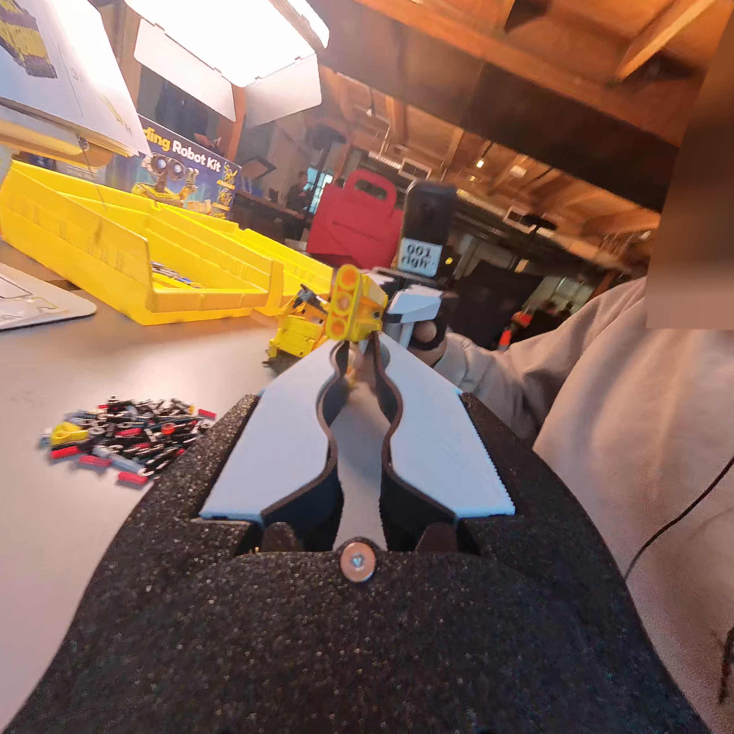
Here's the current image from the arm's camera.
Pixel 161,645 and pixel 322,397: which of them is farther from the lens?
Pixel 322,397 is farther.
what is distance of pixel 148,413 to the camera
Roughly is fine.
Roughly 24 cm from the viewpoint.
So how far is pixel 732,372 from pixel 148,413? Roughly is fine.
41 cm
I'd like the distance from the camera to pixel 161,388. Roughly is fine.
Maybe 28 cm.
Checking: how far is pixel 161,388 from pixel 322,397? Roughly is fine.
Approximately 26 cm.
Does the camera see pixel 237,33 at a greater distance than pixel 732,372?
Yes
Depth estimate for pixel 33,367, please. Roughly is fine.
Its depth is about 24 cm.
